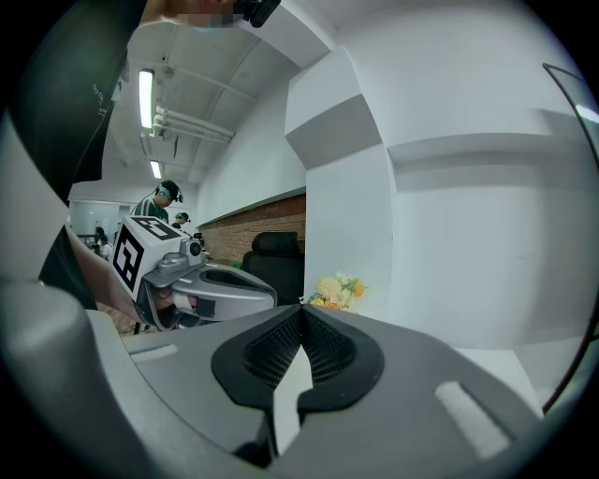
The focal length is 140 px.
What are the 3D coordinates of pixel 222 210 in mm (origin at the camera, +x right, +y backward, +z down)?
(-1154, -1935, -380)

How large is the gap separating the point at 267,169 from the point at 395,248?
3.524 ft

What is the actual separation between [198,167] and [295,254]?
4.298 m

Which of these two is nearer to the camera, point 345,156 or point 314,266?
point 345,156

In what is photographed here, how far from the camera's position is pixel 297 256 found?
0.908 metres

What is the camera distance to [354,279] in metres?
0.413

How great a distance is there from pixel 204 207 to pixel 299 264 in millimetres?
3284

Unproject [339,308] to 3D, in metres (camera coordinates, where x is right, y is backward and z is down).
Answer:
(0.111, -0.366, 0.206)

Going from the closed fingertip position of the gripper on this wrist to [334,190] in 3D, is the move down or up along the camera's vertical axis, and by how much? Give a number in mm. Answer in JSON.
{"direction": "up", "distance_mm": 255}

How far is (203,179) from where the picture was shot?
3.547m

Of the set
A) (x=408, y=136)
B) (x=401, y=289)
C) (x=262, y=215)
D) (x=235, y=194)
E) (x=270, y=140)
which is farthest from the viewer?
(x=235, y=194)

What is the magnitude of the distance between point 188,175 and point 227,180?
3131mm

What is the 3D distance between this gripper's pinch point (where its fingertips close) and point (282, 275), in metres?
0.804

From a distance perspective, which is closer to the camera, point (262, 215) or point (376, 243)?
point (376, 243)

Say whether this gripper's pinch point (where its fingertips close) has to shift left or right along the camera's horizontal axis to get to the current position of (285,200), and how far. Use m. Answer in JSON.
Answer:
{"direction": "left", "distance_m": 0.105}

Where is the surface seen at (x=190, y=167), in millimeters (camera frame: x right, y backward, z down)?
(-3136, -3230, -1941)

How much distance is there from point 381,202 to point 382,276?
0.875ft

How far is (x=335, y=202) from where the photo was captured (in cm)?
60.1

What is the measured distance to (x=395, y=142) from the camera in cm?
43.1

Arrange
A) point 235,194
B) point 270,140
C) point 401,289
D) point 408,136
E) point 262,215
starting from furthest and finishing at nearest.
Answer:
point 235,194 → point 262,215 → point 270,140 → point 401,289 → point 408,136

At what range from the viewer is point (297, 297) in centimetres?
81.3

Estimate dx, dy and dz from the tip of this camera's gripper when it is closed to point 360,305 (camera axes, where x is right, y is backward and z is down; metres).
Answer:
(0.249, -0.397, 0.226)

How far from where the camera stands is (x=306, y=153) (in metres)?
0.648

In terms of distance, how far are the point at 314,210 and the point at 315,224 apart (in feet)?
0.229

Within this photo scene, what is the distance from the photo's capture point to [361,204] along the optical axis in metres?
0.517

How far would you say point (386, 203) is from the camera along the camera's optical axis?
0.453m

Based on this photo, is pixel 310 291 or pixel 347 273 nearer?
pixel 347 273
